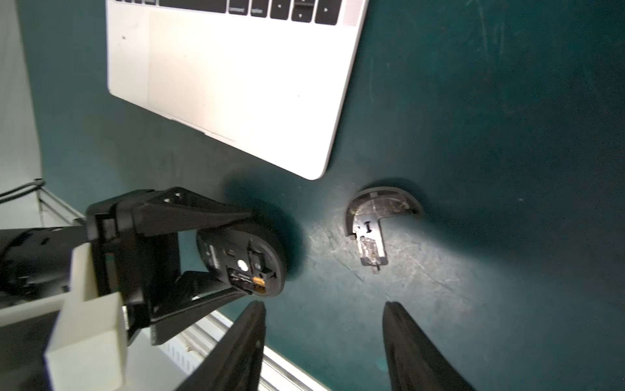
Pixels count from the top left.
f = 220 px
Input: to point at the loose cover @ x=371, y=217 how must the gripper move in left right and up down
a) right 37 millimetres, up 4 millimetres
b) left 37 millimetres, up 4 millimetres
Output: a
Input: What's the approach distance from the fingertips to the loose cover @ x=371, y=217?
a) 40 millimetres
b) 68 millimetres
Output: b
